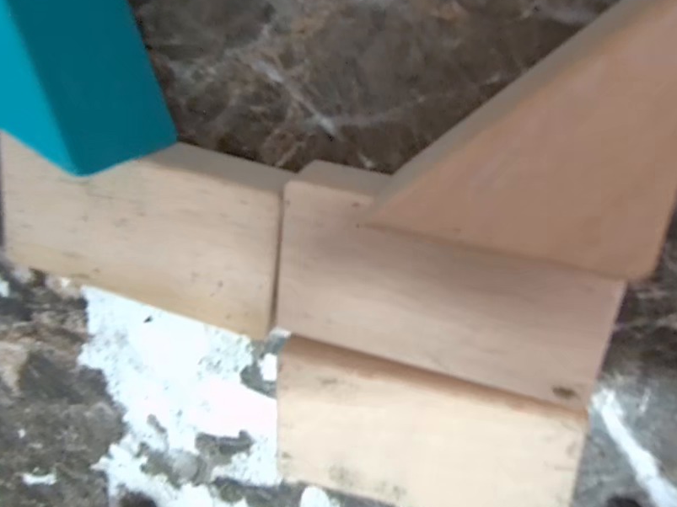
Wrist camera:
Quick check: how far is the tan triangle at (550, 179) from the teal block at (6, 14)? I need it in cm. -> 8.3 cm
If you measured the tan block at (405, 435) with a tape, what would you get along its longest side? I need it in cm. -> 5.9 cm
